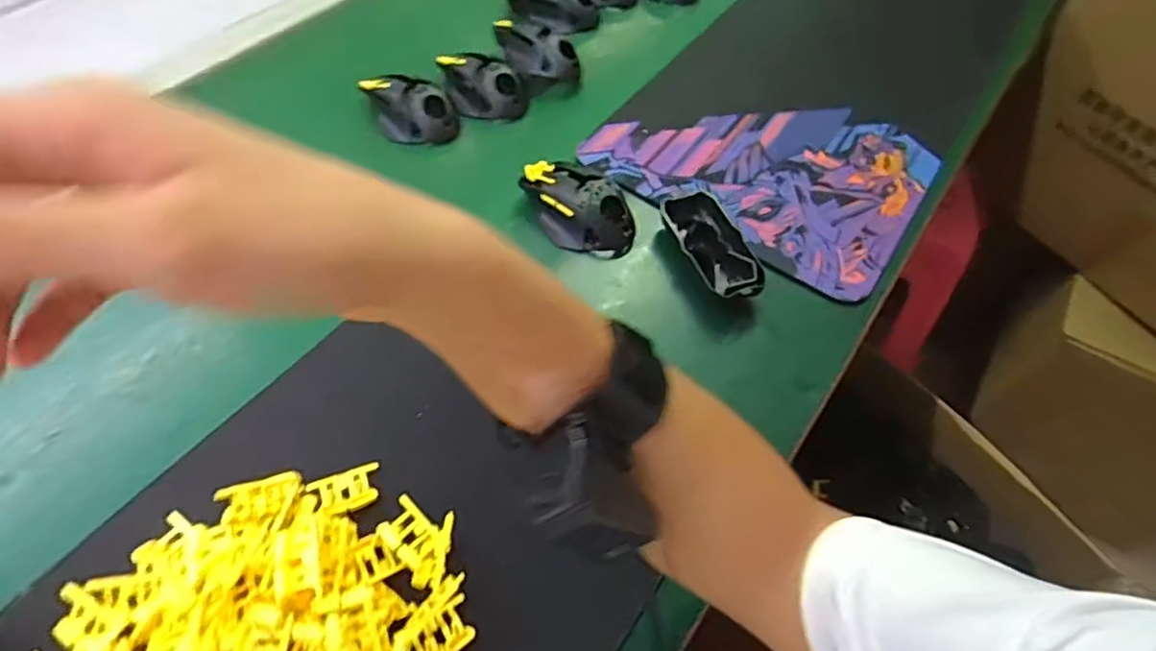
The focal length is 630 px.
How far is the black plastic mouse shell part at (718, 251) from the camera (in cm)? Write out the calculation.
Edge pixels: (678, 196), (752, 296)
Physical span ≈ 10.6 cm
Apparent span = sqrt((752 - 678)^2 + (296 - 196)^2) = 124 px
Depth = focal length * physical span / apparent span = 630 * 10.6 / 124 = 53.9 cm
